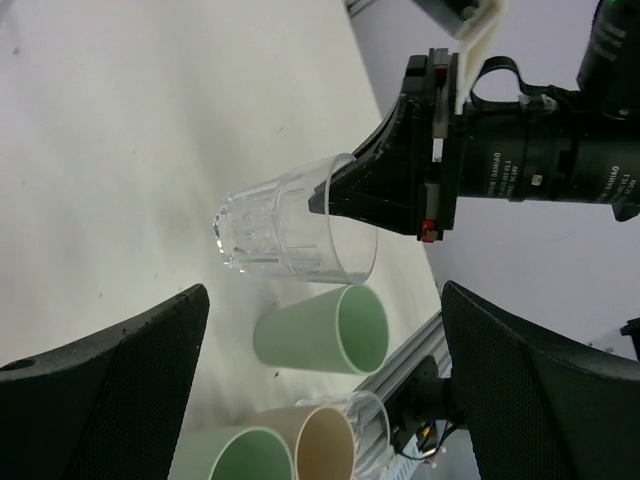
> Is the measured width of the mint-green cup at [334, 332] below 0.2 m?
yes
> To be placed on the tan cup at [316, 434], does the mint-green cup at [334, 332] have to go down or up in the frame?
down
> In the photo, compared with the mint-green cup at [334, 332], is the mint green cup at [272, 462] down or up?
down
